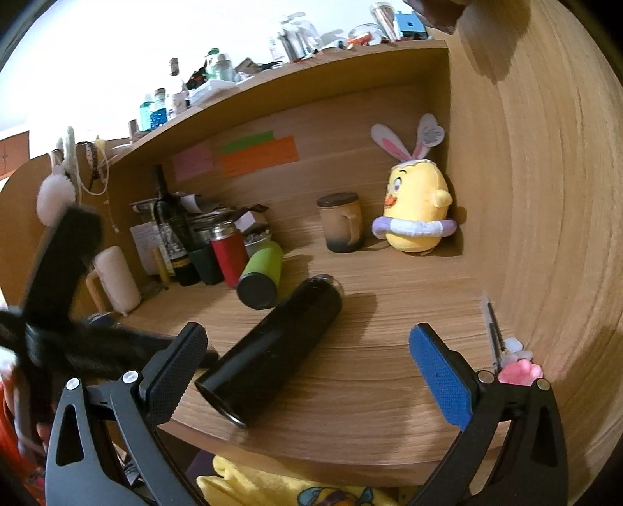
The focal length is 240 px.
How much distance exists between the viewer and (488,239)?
263 millimetres

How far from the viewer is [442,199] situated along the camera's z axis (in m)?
0.33

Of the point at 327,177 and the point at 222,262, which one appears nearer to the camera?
the point at 222,262

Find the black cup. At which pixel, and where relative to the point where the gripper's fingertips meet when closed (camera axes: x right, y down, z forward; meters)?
(273,350), offset (-0.033, 0.050, 0.083)

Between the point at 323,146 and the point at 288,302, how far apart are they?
0.40m

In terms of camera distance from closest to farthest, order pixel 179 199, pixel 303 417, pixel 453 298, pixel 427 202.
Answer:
pixel 303 417 < pixel 453 298 < pixel 427 202 < pixel 179 199

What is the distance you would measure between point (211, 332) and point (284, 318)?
166 mm

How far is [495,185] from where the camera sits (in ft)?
0.71

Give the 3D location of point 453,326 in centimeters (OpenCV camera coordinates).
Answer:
(17.7, 8.2, 24.2)

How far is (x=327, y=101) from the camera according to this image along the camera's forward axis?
1.519 ft

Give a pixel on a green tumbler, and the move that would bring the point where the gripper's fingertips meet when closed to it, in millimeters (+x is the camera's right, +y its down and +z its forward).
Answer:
(263, 274), offset (-67, -11, 231)

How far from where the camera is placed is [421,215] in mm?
369

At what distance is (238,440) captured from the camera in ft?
0.55

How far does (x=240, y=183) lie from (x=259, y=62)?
343 mm

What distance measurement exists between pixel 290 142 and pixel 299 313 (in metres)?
0.43

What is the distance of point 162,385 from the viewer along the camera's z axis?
67 mm

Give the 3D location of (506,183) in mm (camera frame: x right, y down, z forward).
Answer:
(220, -82, 186)

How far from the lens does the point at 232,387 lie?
0.573 ft

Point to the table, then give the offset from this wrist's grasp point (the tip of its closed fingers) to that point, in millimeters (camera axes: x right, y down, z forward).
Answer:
[389, 389], offset (78, 88, 64)

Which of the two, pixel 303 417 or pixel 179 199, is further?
pixel 179 199
